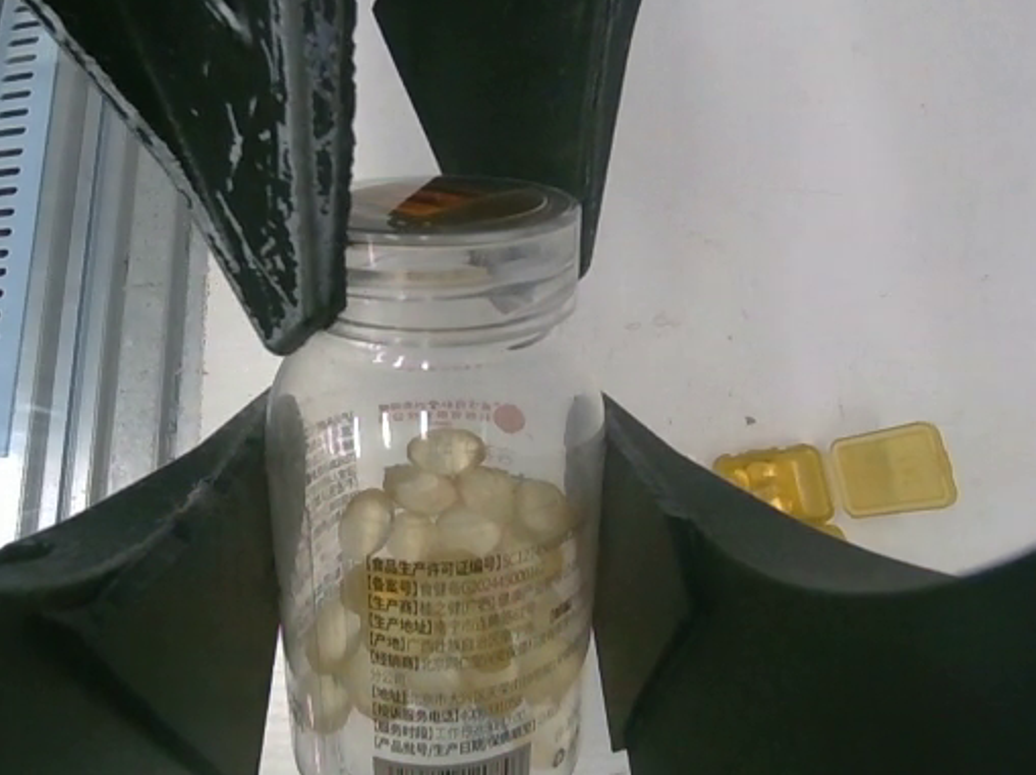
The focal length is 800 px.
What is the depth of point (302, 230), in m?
0.088
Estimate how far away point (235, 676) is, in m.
0.100
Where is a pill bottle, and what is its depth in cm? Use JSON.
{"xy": [436, 424], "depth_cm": 10.0}
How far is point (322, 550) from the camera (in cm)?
10.7
